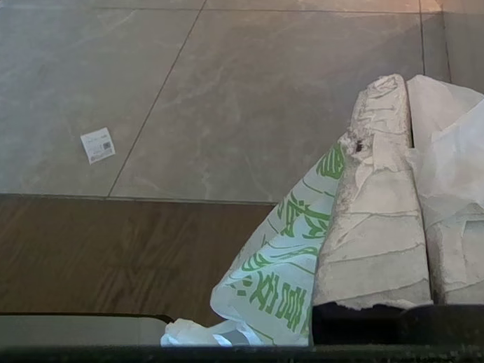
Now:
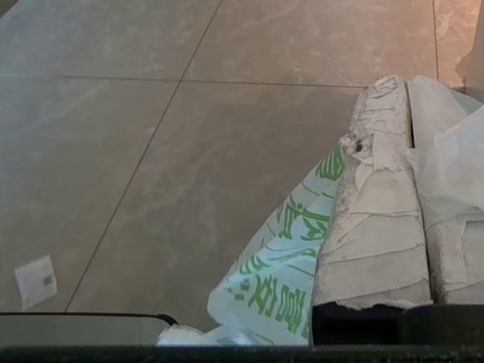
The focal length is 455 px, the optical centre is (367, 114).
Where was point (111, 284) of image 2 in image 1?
[158, 147]
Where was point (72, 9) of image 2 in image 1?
out of view
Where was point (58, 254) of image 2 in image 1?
[113, 128]
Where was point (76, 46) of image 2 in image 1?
out of view
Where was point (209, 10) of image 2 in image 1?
out of view
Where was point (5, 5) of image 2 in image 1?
out of view
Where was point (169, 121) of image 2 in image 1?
[194, 38]
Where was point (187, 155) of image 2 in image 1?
[211, 61]
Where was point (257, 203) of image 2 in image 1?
[272, 92]
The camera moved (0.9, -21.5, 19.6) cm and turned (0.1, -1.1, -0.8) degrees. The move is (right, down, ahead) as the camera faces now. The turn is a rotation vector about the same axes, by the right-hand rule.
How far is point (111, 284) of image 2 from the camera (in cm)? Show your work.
Same point in image 1: (158, 147)
Lens distortion: small
With the camera's turn undone = (158, 147) rotated by (-0.1, 1.1, 0.8) degrees = (168, 145)
Shift in y = 145 - 284 = -139 px
Pixels from centre = 145 - 114 = 31 px
Depth = (focal length × move down - pixels from centre × move ahead) / shift = (455 × (-21.5) - 31 × 19.6) / (-139) = (-9782.5 - 607.6) / (-139) = -10390.1 / (-139) = 74.7 cm
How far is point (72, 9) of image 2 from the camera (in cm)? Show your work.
Same point in image 1: out of view, so can't triangulate
Depth ≈ 128.4 cm
